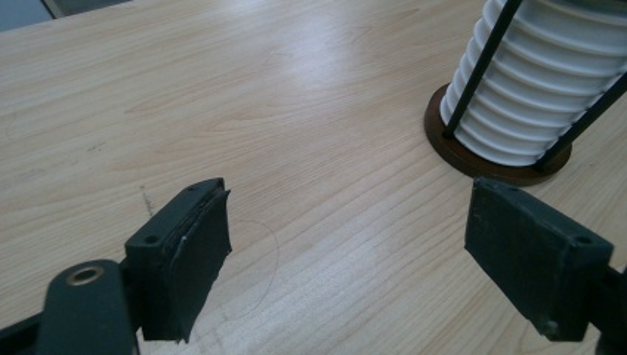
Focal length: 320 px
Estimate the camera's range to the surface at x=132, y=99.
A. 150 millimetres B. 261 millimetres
B. 261 millimetres
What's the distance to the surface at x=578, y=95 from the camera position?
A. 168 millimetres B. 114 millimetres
A. 168 millimetres
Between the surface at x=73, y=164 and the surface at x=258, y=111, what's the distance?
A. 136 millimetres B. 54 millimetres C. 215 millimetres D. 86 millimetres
A. 136 millimetres
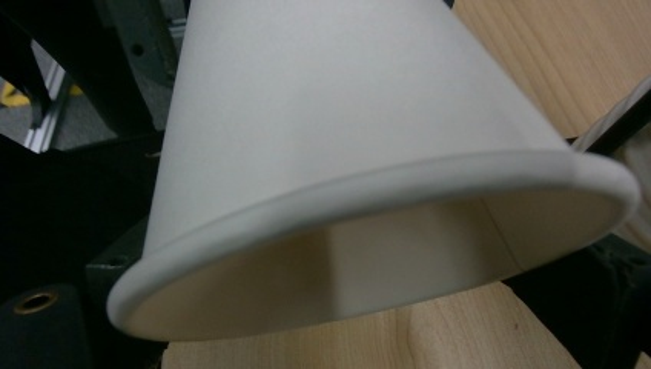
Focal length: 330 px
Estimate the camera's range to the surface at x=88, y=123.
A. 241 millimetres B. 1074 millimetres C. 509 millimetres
B. 1074 millimetres
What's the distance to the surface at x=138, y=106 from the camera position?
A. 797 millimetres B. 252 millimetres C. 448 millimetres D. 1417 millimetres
C. 448 millimetres
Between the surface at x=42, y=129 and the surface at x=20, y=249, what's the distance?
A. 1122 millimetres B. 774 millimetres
A. 1122 millimetres
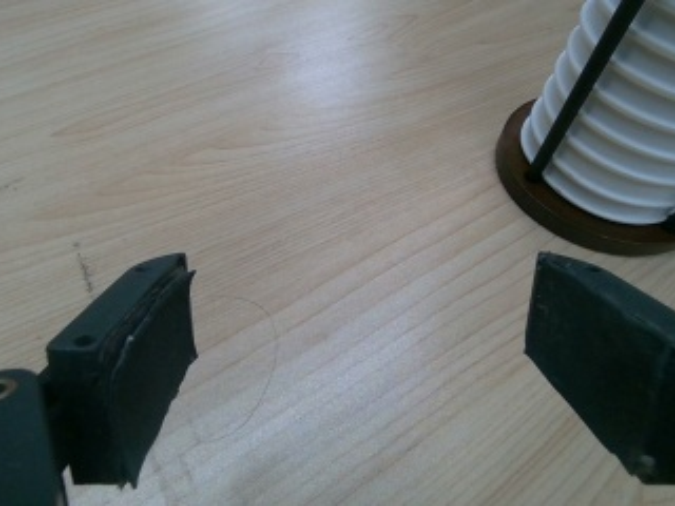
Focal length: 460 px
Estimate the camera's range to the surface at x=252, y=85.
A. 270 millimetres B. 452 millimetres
A. 270 millimetres
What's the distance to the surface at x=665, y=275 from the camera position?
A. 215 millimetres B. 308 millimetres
A. 215 millimetres
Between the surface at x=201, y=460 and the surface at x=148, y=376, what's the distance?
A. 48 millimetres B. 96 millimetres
B. 96 millimetres
